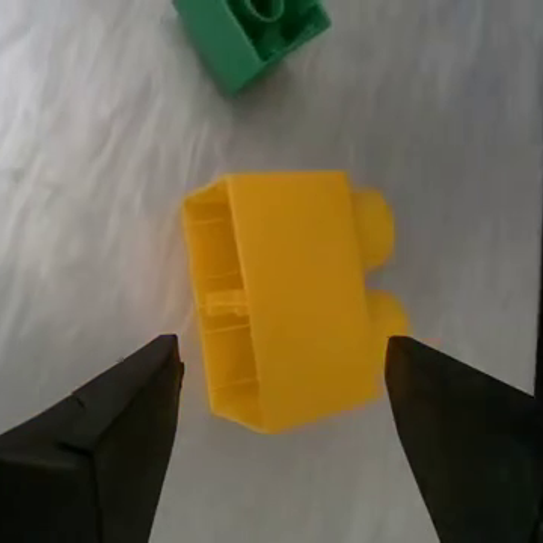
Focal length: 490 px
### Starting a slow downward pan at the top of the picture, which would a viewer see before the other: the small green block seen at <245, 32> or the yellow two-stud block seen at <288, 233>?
The small green block.

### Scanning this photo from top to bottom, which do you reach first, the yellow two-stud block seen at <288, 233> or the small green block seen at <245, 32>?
The small green block.

